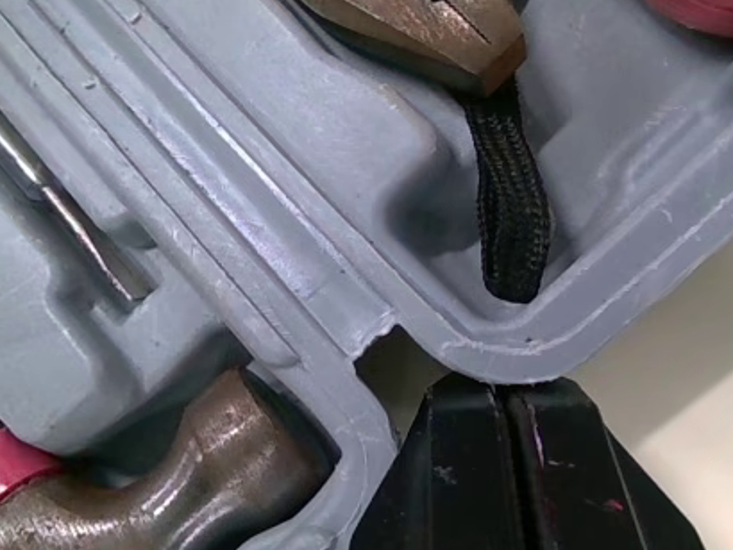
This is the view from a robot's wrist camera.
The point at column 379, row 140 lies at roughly 0.095 m from the camera.
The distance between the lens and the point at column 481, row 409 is 0.079 m.
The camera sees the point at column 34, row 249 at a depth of 0.107 m.
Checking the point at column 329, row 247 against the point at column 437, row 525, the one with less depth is the point at column 437, row 525.
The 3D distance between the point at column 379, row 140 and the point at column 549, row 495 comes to 0.052 m.
